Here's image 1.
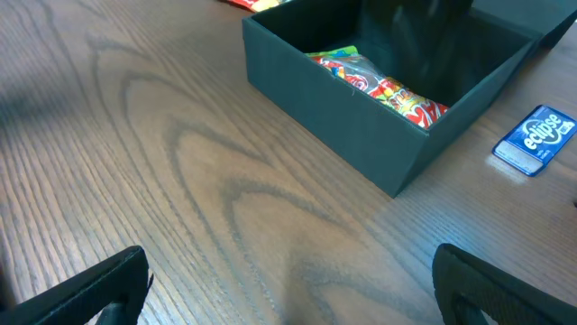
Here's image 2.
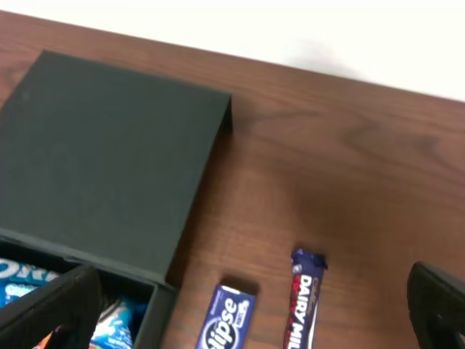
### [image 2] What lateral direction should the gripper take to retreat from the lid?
right

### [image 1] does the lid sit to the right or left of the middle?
right

